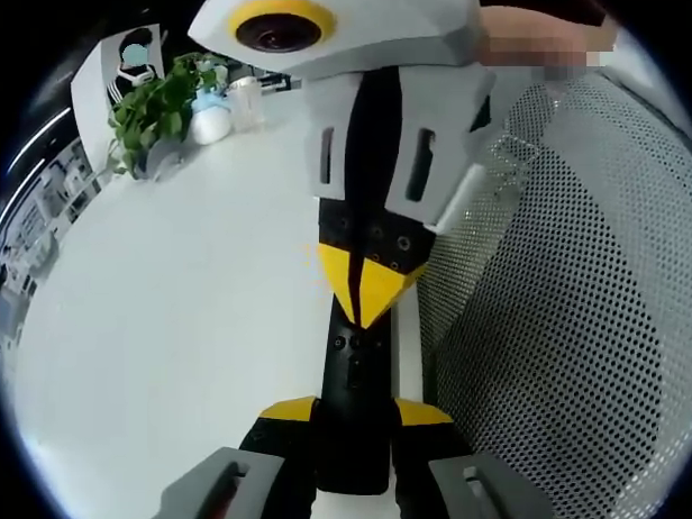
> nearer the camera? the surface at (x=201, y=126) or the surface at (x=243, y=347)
The surface at (x=243, y=347), it seems.
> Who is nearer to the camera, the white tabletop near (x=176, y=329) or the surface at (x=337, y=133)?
Pretty sure it's the surface at (x=337, y=133).
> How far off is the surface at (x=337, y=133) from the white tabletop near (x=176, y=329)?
Best guess: 7.3 in.
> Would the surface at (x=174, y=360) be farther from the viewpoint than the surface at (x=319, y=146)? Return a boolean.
true
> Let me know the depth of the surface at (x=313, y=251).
Roughly 7.9 in from the viewpoint.
